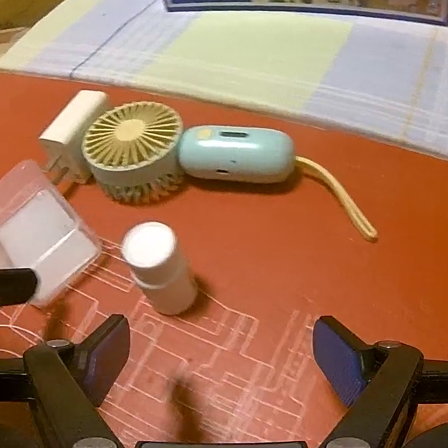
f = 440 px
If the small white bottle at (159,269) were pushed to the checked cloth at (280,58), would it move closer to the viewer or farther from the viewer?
Farther
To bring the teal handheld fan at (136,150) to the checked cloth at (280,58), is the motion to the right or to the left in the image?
Right
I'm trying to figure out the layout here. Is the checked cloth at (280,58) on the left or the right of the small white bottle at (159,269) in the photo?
Right
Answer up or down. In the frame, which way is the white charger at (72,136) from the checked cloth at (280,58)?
Down
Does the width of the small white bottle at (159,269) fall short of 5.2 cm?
Yes
